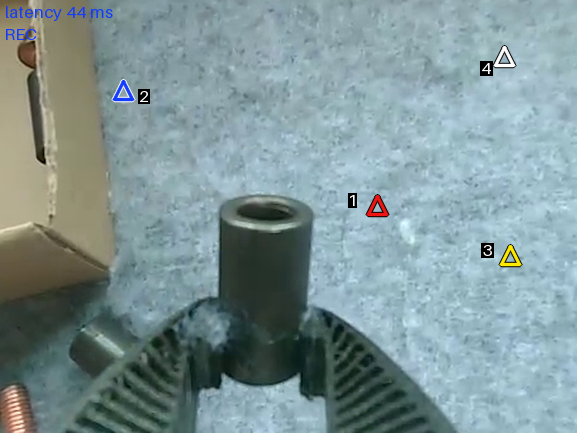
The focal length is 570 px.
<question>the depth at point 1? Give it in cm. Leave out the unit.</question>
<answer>19.9</answer>
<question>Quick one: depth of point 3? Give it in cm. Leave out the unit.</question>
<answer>18.7</answer>
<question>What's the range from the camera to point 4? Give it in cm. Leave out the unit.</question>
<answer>21.0</answer>
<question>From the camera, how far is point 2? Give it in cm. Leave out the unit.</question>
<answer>22.9</answer>
